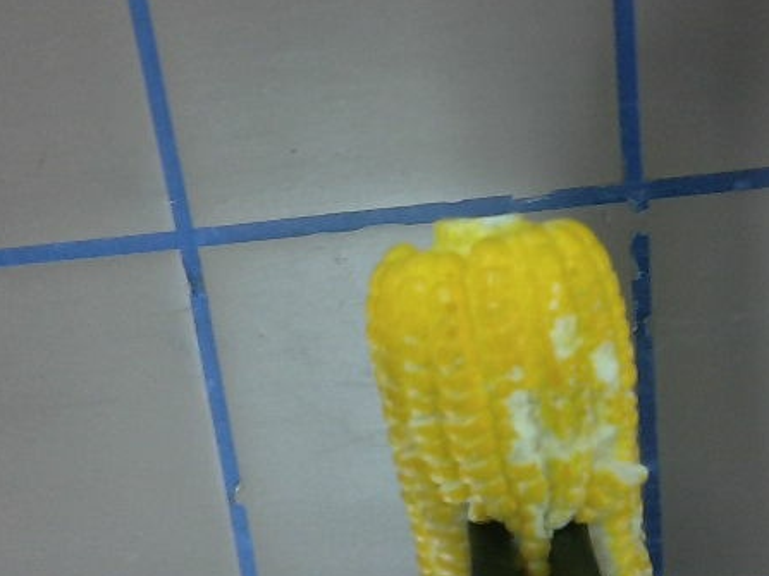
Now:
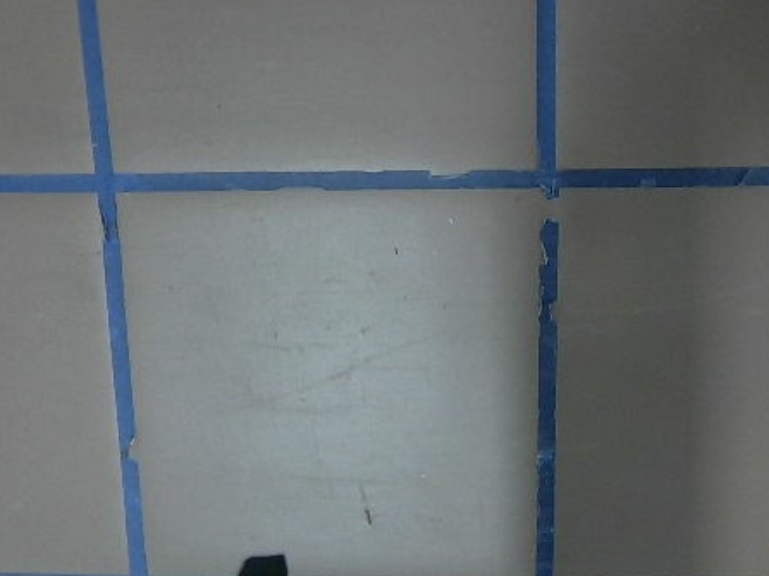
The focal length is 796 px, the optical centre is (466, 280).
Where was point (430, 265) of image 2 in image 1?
hidden
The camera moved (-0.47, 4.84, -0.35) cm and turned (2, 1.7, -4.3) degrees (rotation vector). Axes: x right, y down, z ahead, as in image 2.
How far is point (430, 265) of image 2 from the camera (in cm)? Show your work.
In image 1: hidden, so can't triangulate
Estimated depth ≈ 42.4 cm
